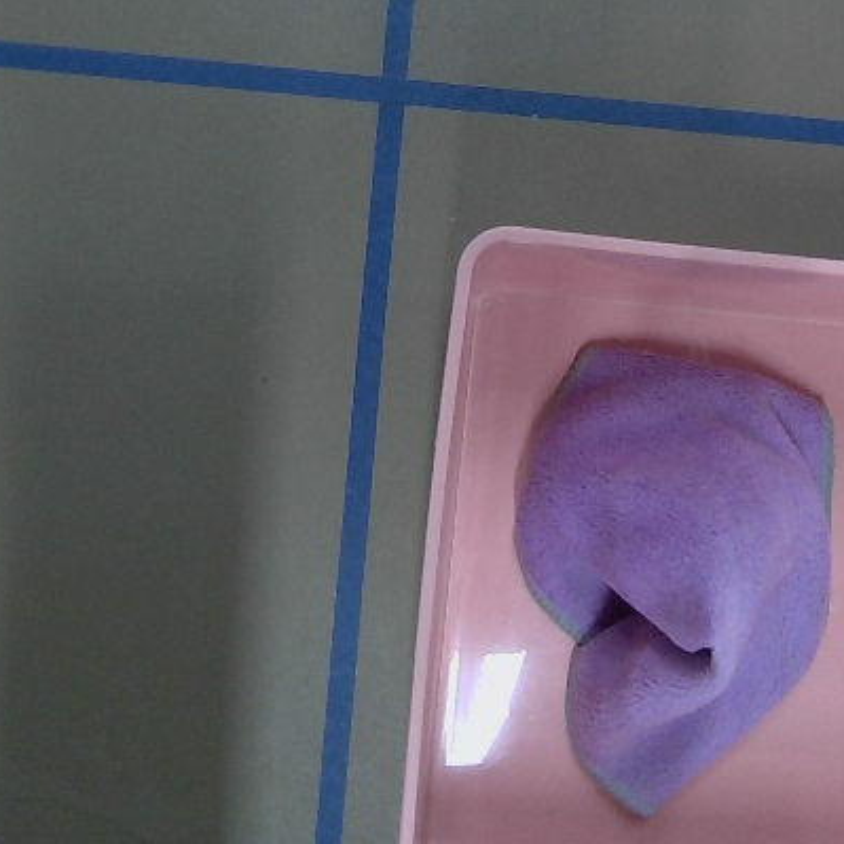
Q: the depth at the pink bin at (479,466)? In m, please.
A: 0.381 m
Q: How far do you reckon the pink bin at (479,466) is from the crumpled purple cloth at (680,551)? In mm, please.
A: 102 mm
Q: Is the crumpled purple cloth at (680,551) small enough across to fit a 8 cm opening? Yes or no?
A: No
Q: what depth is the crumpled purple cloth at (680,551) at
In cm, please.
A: 30.2 cm
